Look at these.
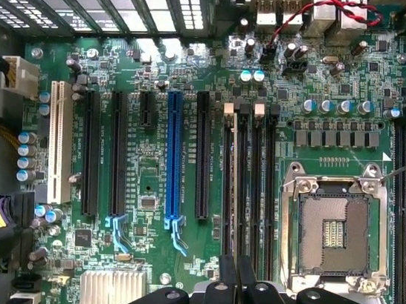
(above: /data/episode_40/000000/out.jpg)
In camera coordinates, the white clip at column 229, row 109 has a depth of 19.5 cm.
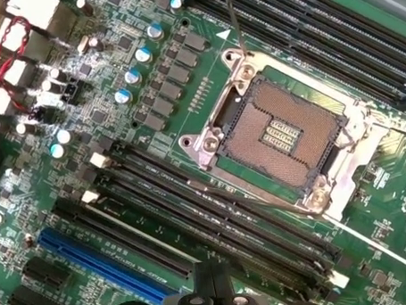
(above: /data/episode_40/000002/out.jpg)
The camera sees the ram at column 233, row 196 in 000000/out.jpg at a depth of 21.0 cm.
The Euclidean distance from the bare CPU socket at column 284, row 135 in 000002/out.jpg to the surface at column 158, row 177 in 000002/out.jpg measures 7.8 cm.
